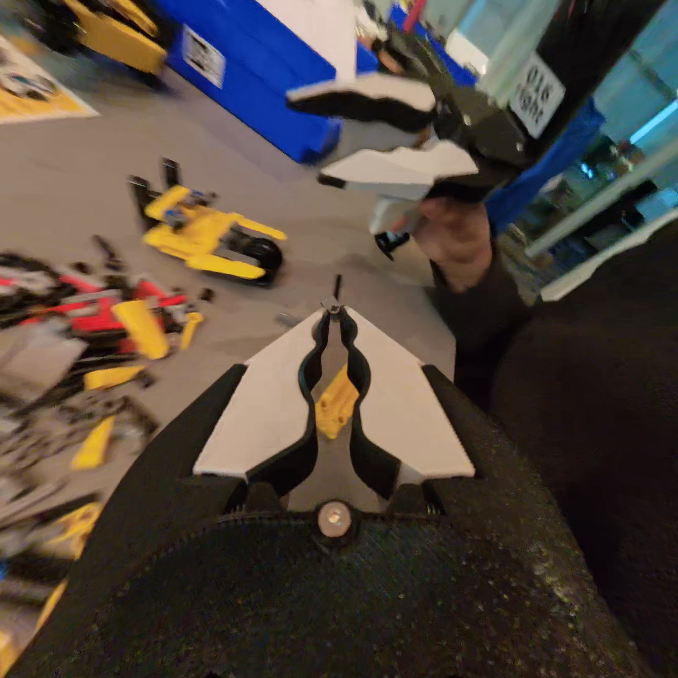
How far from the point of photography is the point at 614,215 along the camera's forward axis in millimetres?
3596

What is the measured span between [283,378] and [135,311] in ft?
0.41

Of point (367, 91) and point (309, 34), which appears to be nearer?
point (367, 91)

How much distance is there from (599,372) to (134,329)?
290mm

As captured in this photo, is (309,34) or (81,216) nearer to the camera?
(81,216)

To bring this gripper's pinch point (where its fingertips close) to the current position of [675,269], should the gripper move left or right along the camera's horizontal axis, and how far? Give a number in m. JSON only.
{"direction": "right", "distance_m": 0.233}

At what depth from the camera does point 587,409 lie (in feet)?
0.61

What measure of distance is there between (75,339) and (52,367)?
0.01 m

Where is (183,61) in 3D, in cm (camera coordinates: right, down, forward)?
(-17.0, -30.3, 31.1)

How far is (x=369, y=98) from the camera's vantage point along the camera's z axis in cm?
17.0

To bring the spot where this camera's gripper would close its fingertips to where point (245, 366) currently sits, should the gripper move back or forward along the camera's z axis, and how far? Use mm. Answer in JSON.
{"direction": "back", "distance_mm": 58}

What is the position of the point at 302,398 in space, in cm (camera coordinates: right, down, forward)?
(-1.1, 1.7, 8.3)

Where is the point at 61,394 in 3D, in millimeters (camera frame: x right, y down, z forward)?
(-127, 25, 131)

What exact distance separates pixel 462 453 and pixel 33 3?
344 mm

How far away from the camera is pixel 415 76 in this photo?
193 millimetres

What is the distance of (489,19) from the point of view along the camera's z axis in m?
4.79

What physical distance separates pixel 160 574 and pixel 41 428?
0.418ft

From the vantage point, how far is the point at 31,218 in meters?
0.17

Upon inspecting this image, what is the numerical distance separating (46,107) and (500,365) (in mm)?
415

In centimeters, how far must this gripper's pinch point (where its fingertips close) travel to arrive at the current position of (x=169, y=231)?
13.6

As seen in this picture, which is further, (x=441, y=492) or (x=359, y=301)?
(x=359, y=301)

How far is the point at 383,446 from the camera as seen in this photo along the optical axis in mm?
69

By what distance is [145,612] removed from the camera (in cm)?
4.1

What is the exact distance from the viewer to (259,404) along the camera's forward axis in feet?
0.26

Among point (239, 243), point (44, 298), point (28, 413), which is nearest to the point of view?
point (28, 413)

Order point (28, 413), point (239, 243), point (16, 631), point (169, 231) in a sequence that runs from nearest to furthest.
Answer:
point (16, 631), point (28, 413), point (169, 231), point (239, 243)

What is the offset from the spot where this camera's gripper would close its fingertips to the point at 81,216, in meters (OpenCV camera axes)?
(-0.165, -0.064, 0.029)
